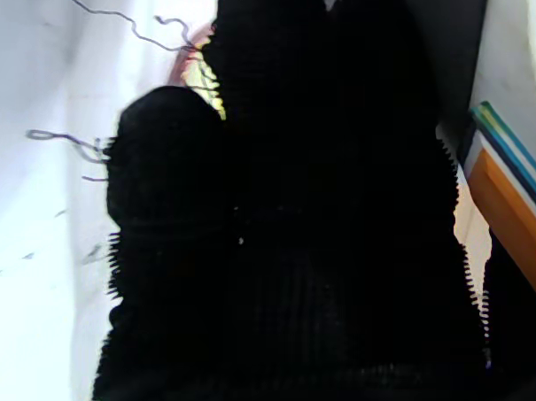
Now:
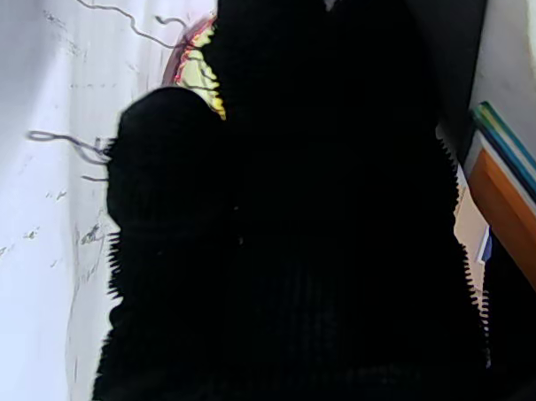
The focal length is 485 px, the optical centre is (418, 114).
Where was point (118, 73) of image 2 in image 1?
[118, 79]
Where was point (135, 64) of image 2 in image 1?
[136, 69]
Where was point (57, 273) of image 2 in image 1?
[57, 295]
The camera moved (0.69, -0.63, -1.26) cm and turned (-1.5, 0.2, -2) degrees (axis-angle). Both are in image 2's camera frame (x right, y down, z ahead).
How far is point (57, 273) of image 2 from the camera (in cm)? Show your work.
Same point in image 1: (57, 295)
Lens distortion: small
Corrected for the turn = (57, 295) rotated by (1.5, -0.2, 2) degrees = (52, 269)
Parallax in x = 52 - 57 = -5 px, too small to triangulate
Estimated depth ~ 26.9 cm
